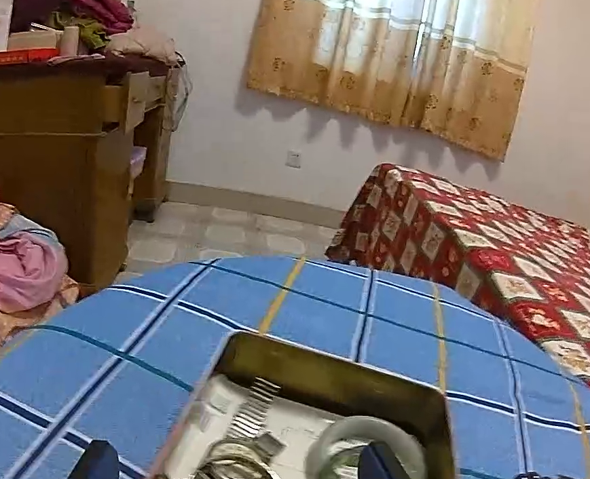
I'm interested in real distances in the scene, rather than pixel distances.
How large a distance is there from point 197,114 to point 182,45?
1.287 ft

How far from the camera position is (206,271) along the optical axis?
384 mm

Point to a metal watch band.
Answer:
(252, 408)

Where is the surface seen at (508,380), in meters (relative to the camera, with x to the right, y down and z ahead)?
(0.205, 0.118, 0.339)

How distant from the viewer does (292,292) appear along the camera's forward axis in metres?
0.384

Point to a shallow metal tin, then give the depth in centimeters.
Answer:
(341, 376), 25.0 centimeters

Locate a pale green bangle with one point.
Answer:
(331, 463)

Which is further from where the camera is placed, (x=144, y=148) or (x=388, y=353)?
(x=144, y=148)

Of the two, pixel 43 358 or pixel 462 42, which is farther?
pixel 462 42

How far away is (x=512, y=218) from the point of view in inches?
47.01

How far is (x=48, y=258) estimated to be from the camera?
3.161 ft

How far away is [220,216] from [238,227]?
0.508 feet

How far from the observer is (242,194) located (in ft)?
7.577

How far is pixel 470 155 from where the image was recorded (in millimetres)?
2265

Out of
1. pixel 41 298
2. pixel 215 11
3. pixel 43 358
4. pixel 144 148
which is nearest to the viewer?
pixel 43 358

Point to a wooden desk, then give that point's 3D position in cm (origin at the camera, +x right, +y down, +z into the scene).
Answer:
[43,143], at (-66.1, -30.0, 97.4)

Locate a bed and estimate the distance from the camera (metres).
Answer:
(573, 292), 0.678 metres

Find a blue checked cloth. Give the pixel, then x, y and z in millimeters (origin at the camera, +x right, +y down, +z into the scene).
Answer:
(165, 333), at (-94, 67, 286)

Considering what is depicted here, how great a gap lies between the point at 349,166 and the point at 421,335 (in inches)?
78.43

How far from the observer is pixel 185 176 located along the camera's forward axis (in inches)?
88.75

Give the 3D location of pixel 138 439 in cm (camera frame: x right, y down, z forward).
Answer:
(-8.4, 10.6, 19.5)

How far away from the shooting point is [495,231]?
0.916m

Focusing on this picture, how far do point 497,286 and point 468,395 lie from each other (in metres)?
0.394
